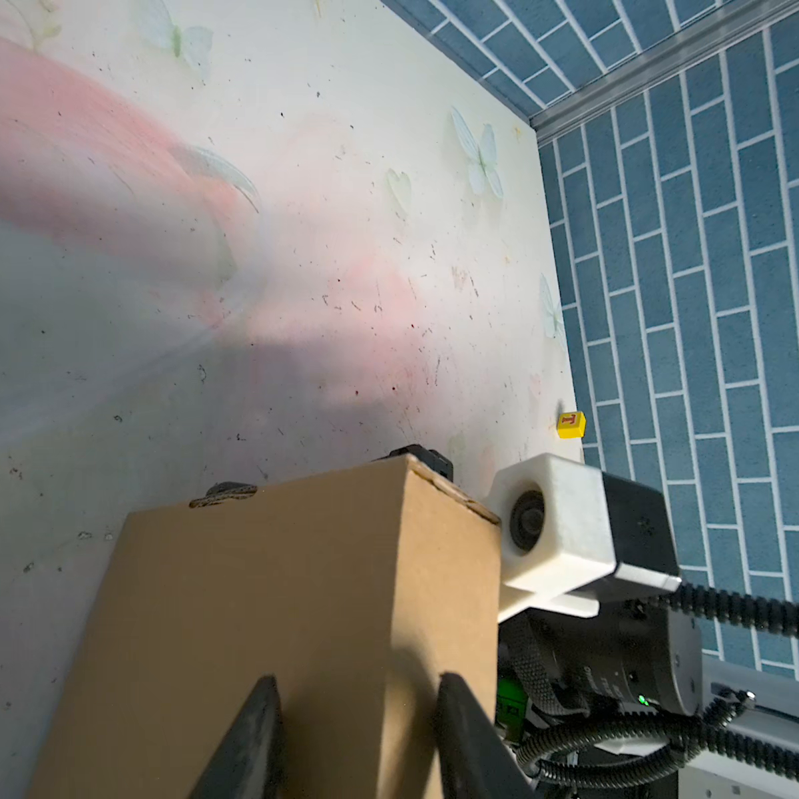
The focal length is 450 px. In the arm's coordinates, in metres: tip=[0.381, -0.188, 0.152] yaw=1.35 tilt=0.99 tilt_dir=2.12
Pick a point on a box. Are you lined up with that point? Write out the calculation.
Box: at (327, 580)
Spot straight below the gripper: (352, 696)
Offset right in the picture ≈ 0.003 m
Offset up in the picture ≈ 0.020 m
Picture right, in the arm's axes = (cos(yaw), sin(yaw)) = (cos(1.35), sin(1.35)) = (0.219, 0.976)
Picture up, in the arm's axes = (-sin(yaw), cos(yaw)) = (-0.976, 0.219)
Move = offset right * picture right + offset up * picture up = 0.003 * (0.219, 0.976) + 0.020 * (-0.976, 0.219) = (-0.019, 0.007) m
New position = tip + move = (0.381, -0.188) + (-0.019, 0.007) = (0.362, -0.181) m
Distance to move = sqrt((-0.019)^2 + 0.007^2) = 0.02025 m
Lined up (within 0.02 m)? 0.02025 >= 0.02, so no
